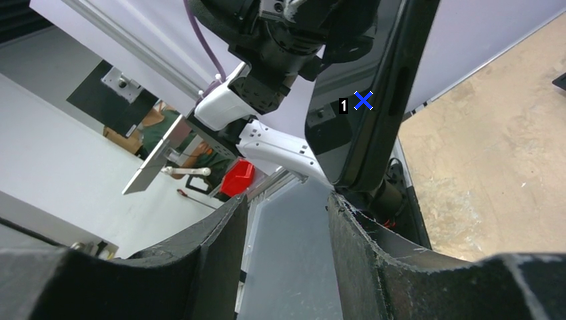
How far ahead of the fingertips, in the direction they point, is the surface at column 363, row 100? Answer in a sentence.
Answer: Counting only the direction the gripper points, the surface at column 363, row 100 is ahead of the jaw tips by 1.9 centimeters.
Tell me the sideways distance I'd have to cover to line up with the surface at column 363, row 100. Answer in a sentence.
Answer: Measured sideways from the fingers, the position of the surface at column 363, row 100 is 3.3 centimeters right.
